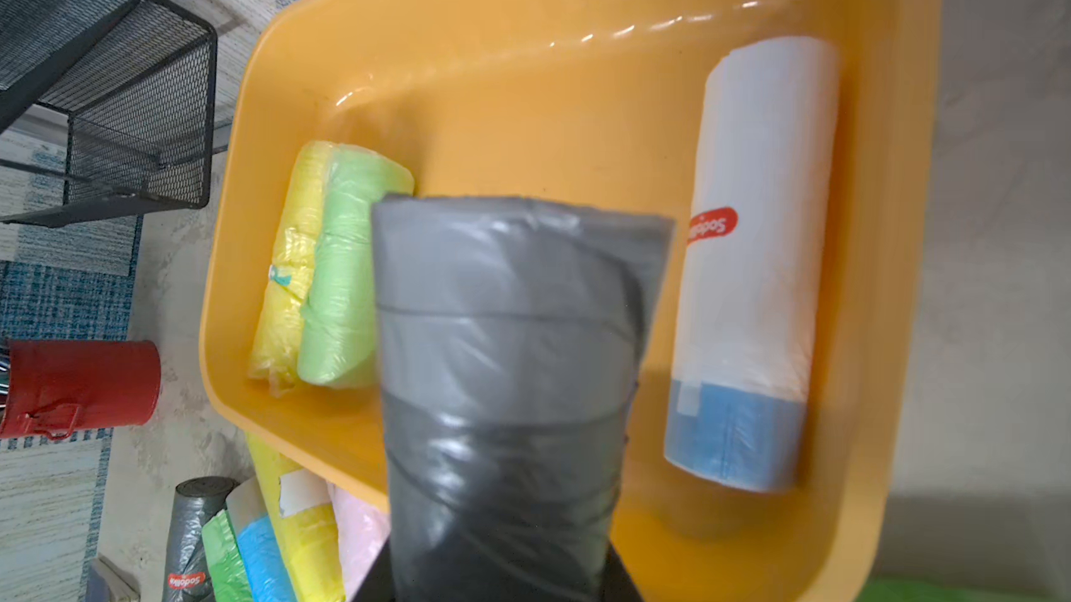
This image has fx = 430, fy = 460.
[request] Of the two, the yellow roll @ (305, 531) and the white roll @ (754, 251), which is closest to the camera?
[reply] white roll
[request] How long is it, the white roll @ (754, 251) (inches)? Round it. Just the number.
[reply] 6
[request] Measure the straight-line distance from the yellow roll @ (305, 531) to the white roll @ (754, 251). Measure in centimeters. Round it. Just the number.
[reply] 28
